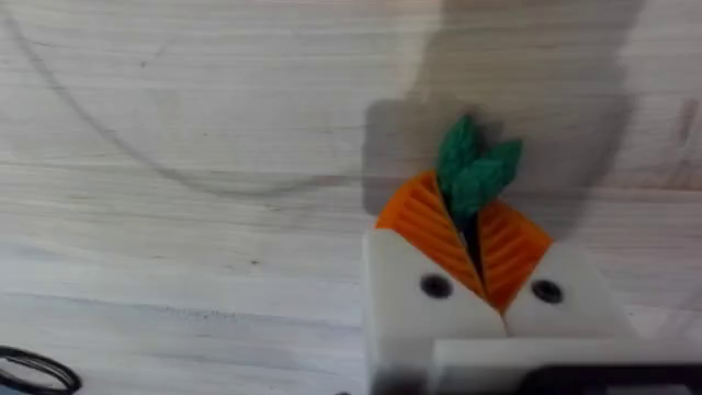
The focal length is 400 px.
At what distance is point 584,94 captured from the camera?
0.543 ft

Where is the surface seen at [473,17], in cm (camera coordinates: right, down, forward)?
(4.8, -7.1, 15.4)

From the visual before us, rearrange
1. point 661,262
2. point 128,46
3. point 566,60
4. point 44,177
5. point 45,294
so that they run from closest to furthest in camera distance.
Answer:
point 566,60, point 128,46, point 661,262, point 44,177, point 45,294

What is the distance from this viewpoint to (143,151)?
21.3cm

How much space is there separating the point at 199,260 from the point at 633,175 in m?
0.243

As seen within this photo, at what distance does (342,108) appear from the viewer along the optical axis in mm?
183

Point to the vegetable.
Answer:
(474, 177)

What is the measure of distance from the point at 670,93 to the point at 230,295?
0.856 feet

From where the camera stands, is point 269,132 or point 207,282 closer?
point 269,132

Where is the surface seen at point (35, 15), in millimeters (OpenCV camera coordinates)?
(-140, -83, 179)

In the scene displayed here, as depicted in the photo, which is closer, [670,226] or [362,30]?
[362,30]

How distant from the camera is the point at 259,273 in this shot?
0.257 meters

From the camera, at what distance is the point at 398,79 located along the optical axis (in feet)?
0.565

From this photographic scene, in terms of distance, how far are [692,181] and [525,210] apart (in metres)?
0.071

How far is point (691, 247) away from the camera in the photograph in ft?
0.660

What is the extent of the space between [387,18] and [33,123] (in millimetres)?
194

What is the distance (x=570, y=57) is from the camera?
0.158m

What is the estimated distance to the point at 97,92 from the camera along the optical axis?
197mm
